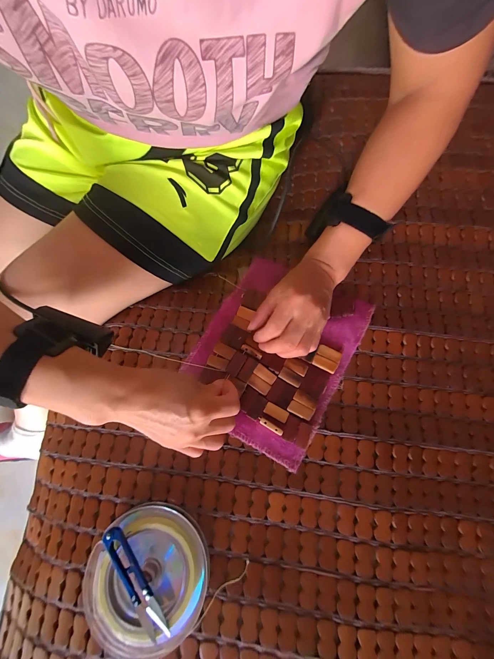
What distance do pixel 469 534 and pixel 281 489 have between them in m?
0.20

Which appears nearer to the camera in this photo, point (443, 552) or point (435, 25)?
point (435, 25)

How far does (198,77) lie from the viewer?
0.607 feet

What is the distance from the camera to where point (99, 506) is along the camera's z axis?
10.90 inches

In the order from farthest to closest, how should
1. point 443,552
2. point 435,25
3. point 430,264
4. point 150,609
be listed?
1. point 430,264
2. point 443,552
3. point 150,609
4. point 435,25

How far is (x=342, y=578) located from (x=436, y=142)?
42.9cm

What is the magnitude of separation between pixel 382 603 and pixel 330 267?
34.4 centimetres

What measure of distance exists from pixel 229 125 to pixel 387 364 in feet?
1.02

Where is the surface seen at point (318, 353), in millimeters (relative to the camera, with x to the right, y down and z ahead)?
(89, 29, 316)

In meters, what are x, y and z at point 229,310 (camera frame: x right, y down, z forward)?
(-0.023, -0.025, 0.340)

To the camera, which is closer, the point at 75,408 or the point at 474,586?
the point at 75,408

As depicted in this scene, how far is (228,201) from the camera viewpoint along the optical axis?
324mm

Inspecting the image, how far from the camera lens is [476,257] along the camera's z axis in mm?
350

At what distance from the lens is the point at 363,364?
12.40 inches

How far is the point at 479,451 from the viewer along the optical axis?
28.5 cm

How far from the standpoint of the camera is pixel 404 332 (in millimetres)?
319

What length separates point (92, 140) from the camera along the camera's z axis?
29.8 centimetres

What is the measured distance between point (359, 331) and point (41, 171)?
1.596 ft

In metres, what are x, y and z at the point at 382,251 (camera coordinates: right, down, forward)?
(0.190, -0.108, 0.358)

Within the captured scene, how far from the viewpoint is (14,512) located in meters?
0.62

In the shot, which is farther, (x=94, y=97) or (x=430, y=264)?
(x=430, y=264)

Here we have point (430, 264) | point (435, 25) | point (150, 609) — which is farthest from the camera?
point (430, 264)

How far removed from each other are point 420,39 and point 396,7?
0.03m
